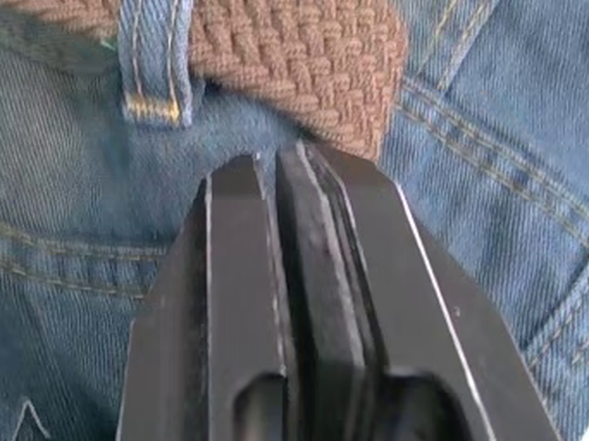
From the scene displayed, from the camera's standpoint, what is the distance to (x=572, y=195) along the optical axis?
0.378 ft

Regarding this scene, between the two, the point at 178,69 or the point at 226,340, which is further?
the point at 178,69

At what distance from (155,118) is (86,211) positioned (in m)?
0.019

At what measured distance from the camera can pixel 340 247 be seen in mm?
69

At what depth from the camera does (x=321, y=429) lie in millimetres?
64

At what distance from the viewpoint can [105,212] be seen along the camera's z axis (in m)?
0.106

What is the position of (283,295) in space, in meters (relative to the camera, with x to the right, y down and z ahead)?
(-0.001, 0.007, 0.065)

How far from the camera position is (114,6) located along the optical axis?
0.100 meters

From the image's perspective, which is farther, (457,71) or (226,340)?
(457,71)

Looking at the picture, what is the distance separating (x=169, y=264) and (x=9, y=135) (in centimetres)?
5.6

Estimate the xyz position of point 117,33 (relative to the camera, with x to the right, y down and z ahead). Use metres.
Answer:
(-0.027, -0.029, 0.100)

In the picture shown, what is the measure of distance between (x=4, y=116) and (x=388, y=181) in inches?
2.72

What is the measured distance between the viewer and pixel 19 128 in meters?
0.109

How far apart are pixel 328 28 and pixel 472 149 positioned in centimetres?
3.3

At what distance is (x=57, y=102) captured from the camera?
0.110 metres

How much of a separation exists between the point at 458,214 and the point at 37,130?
0.071 meters

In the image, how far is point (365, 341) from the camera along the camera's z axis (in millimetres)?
63

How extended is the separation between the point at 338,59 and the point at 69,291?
0.180 ft

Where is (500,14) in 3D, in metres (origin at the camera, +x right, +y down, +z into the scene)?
(0.036, -0.036, 0.122)

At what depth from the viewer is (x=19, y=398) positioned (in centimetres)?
10.1

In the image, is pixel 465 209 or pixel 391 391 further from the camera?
pixel 465 209
